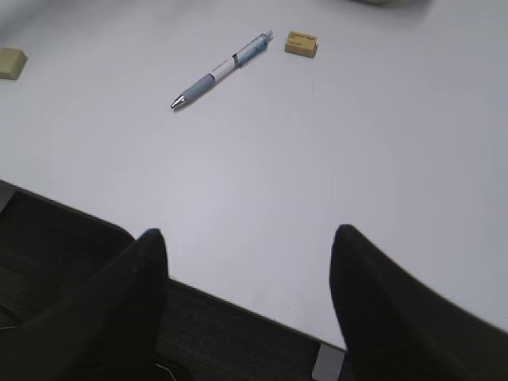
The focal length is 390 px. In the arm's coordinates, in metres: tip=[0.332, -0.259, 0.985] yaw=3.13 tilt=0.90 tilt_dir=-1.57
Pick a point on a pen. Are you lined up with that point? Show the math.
Pen: at (258, 45)
Spot straight below the gripper: (251, 363)
Offset right in the picture ≈ 0.010 m
Offset up in the picture ≈ 0.289 m
Picture right, in the arm's axes = (cos(yaw), sin(yaw)) = (cos(3.13), sin(3.13)) = (-1.000, 0.012)
Picture up, in the arm's axes = (-sin(yaw), cos(yaw)) = (-0.012, -1.000)
Move = offset right × picture right + offset up × picture up = 0.010 × (-1.000, 0.012) + 0.289 × (-0.012, -1.000) = (-0.013, -0.289) m
Goal = tip + move = (0.332, -0.259) + (-0.013, -0.289) = (0.319, -0.548) m
Length of the move = √((-0.013)² + (-0.289)²) = 0.289 m
Lined up (within 0.02 m)? 0.289 ≥ 0.02, so no
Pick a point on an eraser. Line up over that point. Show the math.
Eraser: at (300, 44)
Spot straight below the gripper: (251, 363)
Offset right in the picture ≈ 0.056 m
Offset up in the picture ≈ 0.289 m
Picture right, in the arm's axes = (cos(yaw), sin(yaw)) = (cos(3.13), sin(3.13)) = (-1.000, 0.012)
Picture up, in the arm's axes = (-sin(yaw), cos(yaw)) = (-0.012, -1.000)
Move = offset right × picture right + offset up × picture up = 0.056 × (-1.000, 0.012) + 0.289 × (-0.012, -1.000) = (-0.059, -0.288) m
Goal = tip + move = (0.332, -0.259) + (-0.059, -0.288) = (0.273, -0.547) m
Length of the move = √((-0.059)² + (-0.288)²) = 0.294 m
Lined up to begin with (within 0.02 m)? 0.294 ≥ 0.02, so no
